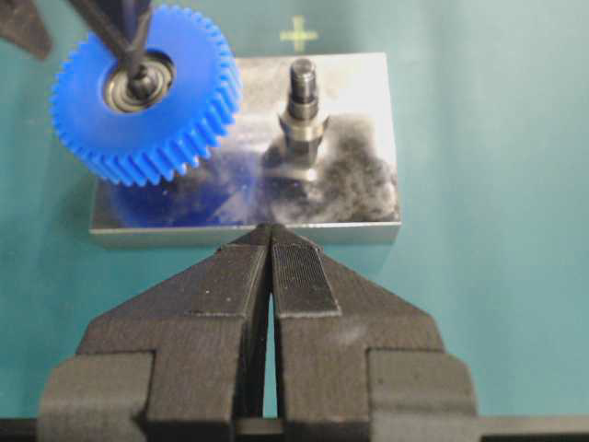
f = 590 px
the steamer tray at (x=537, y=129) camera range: Steamer tray not visible
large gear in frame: Yes
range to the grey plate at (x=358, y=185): 28.1 centimetres
